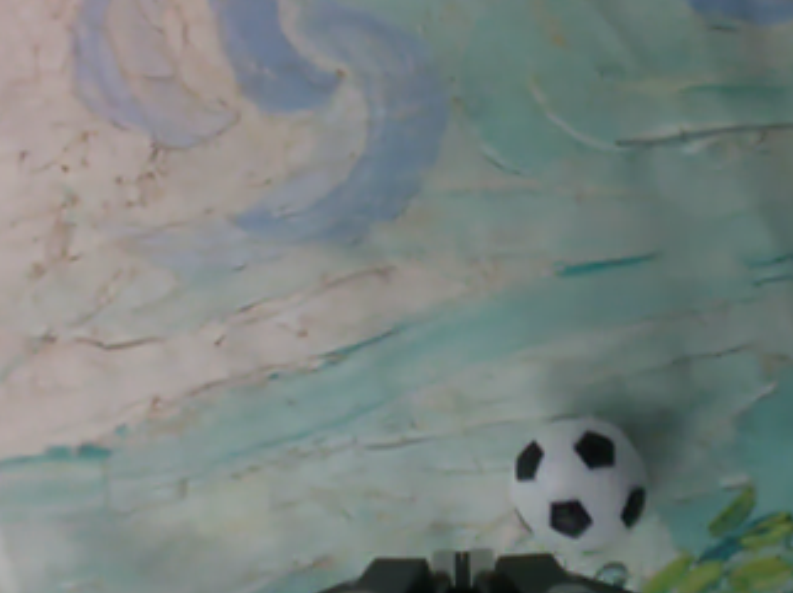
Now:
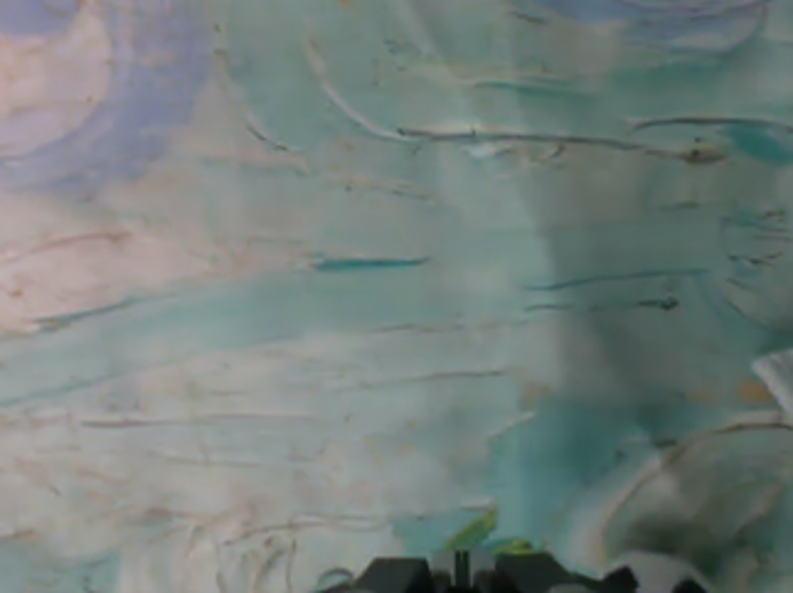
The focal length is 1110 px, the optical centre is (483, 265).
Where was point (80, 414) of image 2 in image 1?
[364, 439]
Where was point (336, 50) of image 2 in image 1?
[556, 81]
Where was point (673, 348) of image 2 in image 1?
out of view
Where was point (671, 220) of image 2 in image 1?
out of view
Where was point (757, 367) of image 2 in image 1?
out of view
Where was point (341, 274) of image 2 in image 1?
[582, 278]
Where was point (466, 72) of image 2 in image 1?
[671, 82]
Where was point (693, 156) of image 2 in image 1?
out of view
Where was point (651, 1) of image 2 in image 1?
out of view
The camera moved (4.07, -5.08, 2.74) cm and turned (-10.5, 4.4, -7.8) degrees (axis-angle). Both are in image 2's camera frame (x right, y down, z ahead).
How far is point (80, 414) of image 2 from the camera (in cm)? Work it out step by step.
Same point in image 1: (364, 439)
Lens distortion: small
Corrected for the turn = (364, 439) rotated by (10.5, -4.4, 7.8) degrees = (270, 212)
Parallax in y = 212 - 414 = -202 px
Pixels from centre = 212 - 265 = -53 px
Depth = (focal length * move down - pixels from centre * move ahead) / parallax = (1110 * (-5.08) - (-53) * 2.74) / (-202) = (-5638.8 - (-145.22)) / (-202) = -5493.58 / (-202) = 27.2 cm
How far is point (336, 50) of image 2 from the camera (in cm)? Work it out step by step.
Same point in image 1: (556, 81)
Lens distortion: small
Corrected for the turn = (556, 81) rotated by (10.5, -4.4, 7.8) degrees = (512, -129)
Parallax in y = -129 - 50 = -179 px
Pixels from centre = -129 - 265 = -394 px
Depth = (focal length * move down - pixels from centre * move ahead) / parallax = (1110 * (-5.08) - (-394) * 2.74) / (-179) = (-5638.8 - (-1079.56)) / (-179) = -4559.24 / (-179) = 25.5 cm
